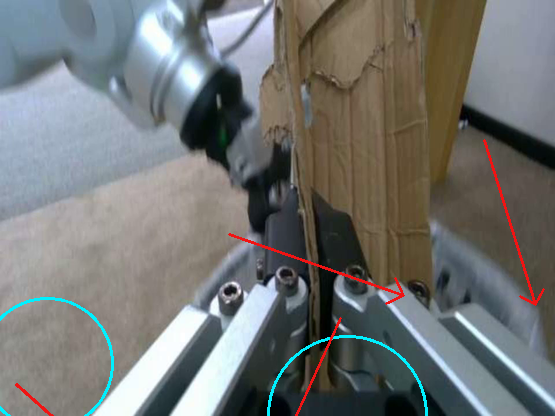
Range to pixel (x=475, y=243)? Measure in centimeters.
76.2

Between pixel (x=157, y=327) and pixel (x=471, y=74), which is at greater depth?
pixel (x=471, y=74)

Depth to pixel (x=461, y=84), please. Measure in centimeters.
79.8

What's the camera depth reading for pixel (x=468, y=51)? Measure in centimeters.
75.6

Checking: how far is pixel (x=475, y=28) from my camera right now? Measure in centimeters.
72.5

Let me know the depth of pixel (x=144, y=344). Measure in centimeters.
63.4

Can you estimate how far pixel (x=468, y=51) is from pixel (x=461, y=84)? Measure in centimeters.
7.0

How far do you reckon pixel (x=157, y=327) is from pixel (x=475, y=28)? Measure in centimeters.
98.3

